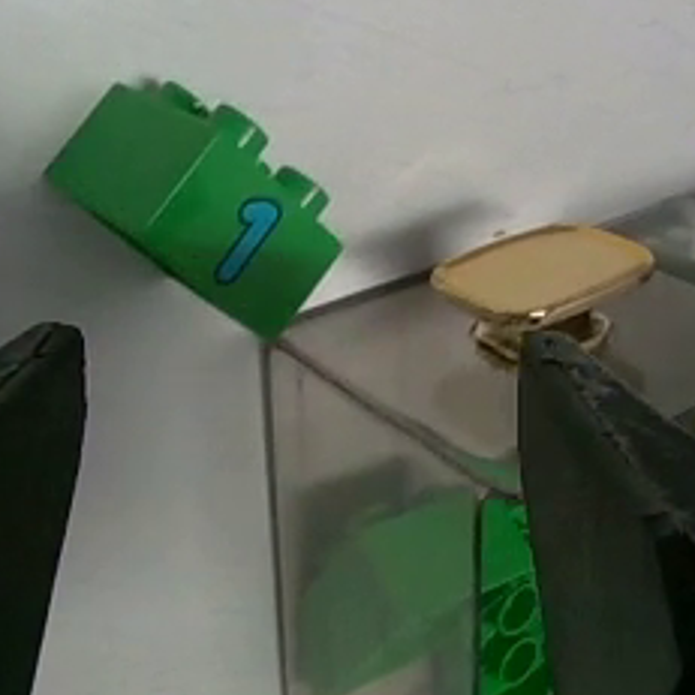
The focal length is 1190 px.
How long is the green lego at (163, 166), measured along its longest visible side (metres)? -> 0.043 m
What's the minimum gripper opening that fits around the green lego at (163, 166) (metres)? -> 0.024 m
